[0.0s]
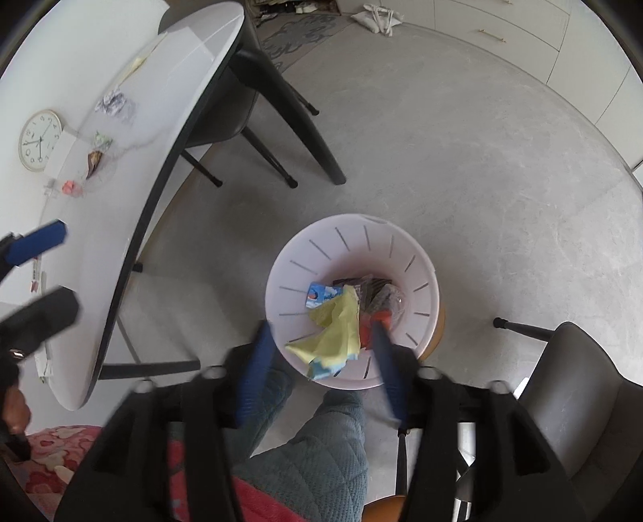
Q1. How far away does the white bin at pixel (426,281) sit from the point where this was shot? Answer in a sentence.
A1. The image puts the white bin at pixel (426,281) at a depth of 33.5cm.

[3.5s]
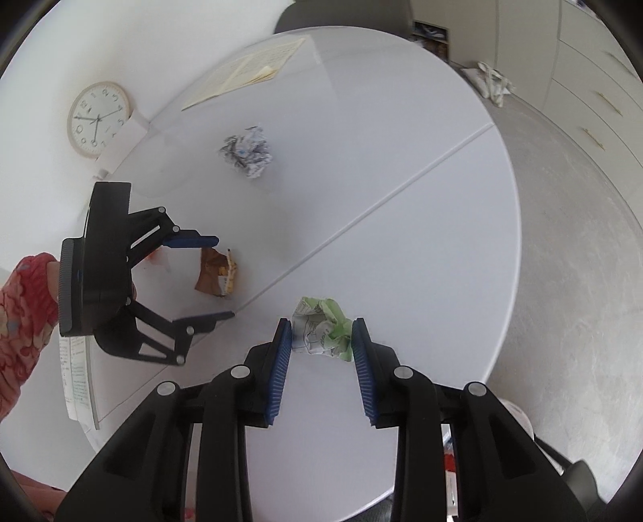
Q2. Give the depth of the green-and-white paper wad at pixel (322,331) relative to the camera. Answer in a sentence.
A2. Relative to the camera, the green-and-white paper wad at pixel (322,331) sits at a depth of 12.2cm.

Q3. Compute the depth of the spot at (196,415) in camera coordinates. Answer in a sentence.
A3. The spot at (196,415) appears at a camera distance of 6.2cm.

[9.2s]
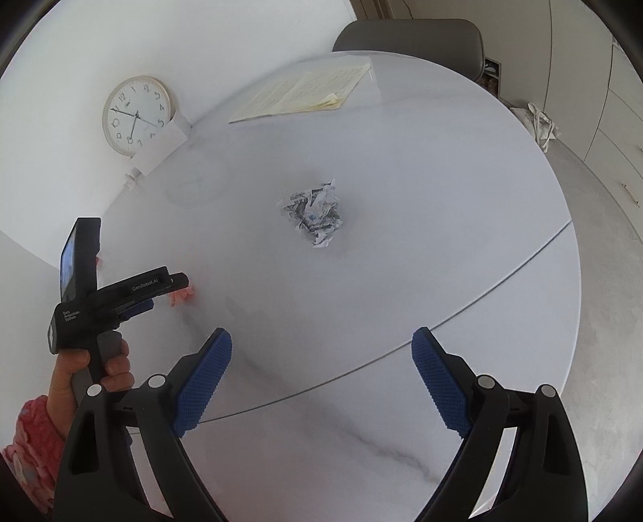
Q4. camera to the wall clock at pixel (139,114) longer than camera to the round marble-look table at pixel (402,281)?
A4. yes

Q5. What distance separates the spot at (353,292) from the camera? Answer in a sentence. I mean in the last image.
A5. The spot at (353,292) is at a depth of 23.1cm.

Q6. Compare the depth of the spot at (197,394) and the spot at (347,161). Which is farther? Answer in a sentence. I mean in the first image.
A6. Given the spot at (197,394) and the spot at (347,161), the farther one from the lens is the spot at (347,161).

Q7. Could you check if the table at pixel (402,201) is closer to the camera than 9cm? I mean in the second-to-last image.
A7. no

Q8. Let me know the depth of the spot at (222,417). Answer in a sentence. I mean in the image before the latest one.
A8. The estimated depth of the spot at (222,417) from the camera is 5.5cm.

